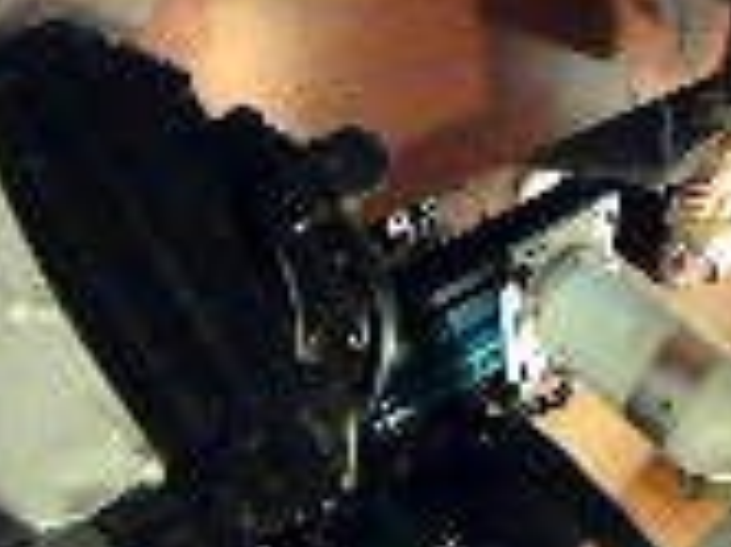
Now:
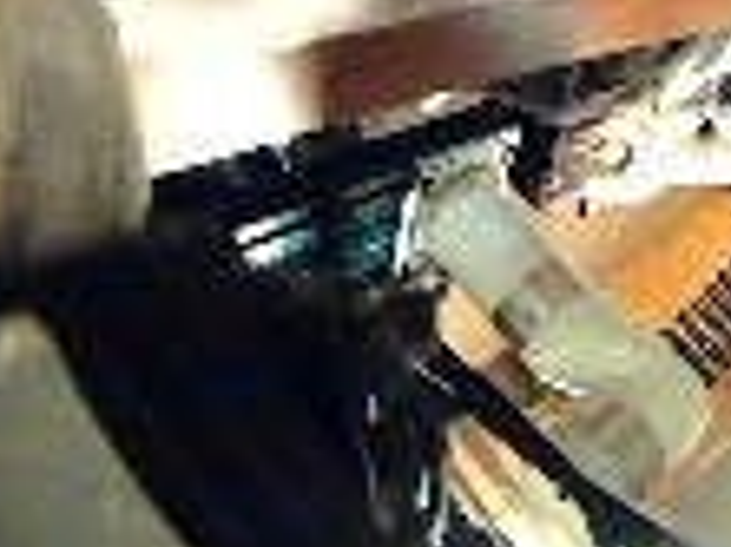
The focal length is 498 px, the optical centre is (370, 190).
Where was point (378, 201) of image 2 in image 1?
[471, 301]
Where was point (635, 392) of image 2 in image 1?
out of view
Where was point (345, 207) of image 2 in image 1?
[435, 314]
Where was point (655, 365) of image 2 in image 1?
out of view
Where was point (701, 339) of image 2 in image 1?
out of view
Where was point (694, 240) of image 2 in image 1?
out of view
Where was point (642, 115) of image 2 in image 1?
out of view
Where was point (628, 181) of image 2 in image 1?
out of view
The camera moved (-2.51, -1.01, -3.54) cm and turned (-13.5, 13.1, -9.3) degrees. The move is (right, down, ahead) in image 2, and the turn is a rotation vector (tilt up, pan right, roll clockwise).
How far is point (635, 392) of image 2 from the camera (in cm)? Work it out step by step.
Match in image 1: out of view, so can't triangulate
Depth ≈ 34.4 cm
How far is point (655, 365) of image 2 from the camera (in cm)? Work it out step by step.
Match in image 1: out of view, so can't triangulate
Depth ≈ 35.3 cm
